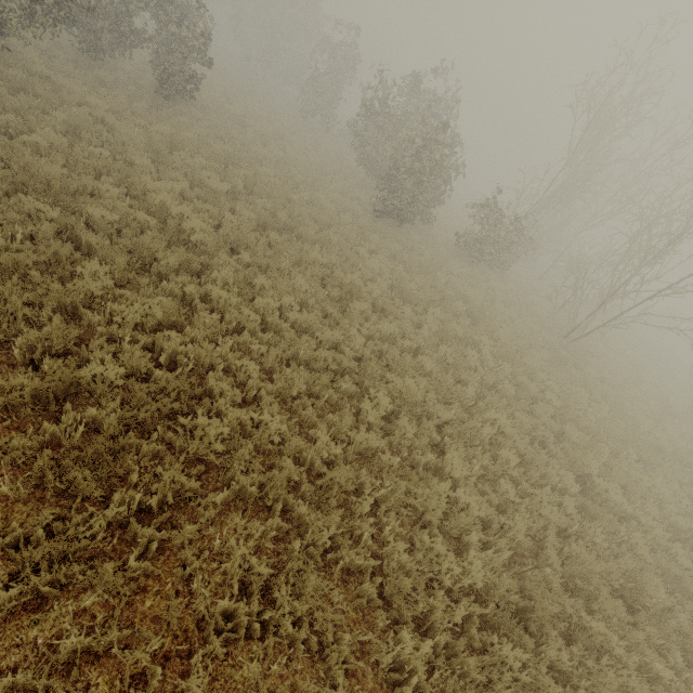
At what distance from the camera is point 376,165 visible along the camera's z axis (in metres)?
20.7

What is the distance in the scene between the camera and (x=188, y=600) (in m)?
3.59

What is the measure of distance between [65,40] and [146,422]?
62.6 feet

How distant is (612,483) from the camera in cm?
862

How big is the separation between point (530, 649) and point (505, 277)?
19.1 meters

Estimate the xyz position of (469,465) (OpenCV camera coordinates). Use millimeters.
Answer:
(2314, 2232, 6523)

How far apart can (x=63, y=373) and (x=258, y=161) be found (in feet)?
46.1

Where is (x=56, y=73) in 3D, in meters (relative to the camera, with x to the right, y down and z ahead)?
(-9.77, -9.22, 11.69)

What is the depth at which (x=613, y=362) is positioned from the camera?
1756cm

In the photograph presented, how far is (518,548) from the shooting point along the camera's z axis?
19.6 feet

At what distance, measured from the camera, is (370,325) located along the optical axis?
29.5 feet

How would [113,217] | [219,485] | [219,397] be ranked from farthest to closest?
[113,217], [219,397], [219,485]

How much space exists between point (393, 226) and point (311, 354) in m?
12.8

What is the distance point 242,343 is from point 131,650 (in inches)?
178

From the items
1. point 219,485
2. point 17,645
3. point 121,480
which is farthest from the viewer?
point 219,485

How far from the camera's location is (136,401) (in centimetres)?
473

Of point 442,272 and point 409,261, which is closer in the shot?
point 409,261

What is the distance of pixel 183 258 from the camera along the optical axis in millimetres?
7117

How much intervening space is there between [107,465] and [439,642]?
4.50 m

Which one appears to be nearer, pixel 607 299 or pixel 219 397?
pixel 219 397

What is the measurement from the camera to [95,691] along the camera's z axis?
2895 mm

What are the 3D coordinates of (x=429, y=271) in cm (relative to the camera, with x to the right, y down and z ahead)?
(350, -318, 1465)

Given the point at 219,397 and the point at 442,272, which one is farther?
the point at 442,272
